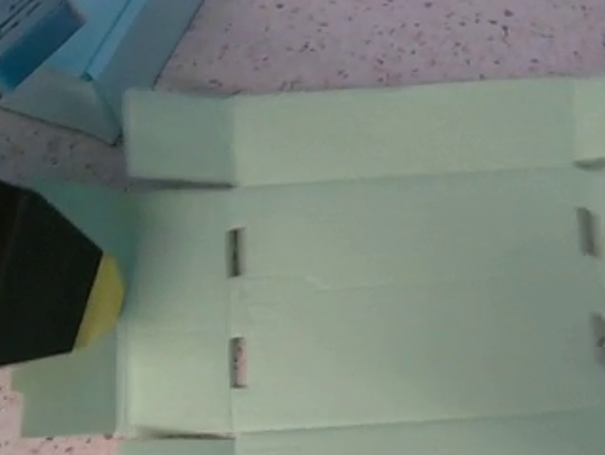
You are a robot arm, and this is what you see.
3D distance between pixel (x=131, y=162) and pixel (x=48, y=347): 11 cm
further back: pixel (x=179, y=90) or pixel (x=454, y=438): pixel (x=179, y=90)
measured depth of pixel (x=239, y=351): 30 cm
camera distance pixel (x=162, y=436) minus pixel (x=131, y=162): -5 cm
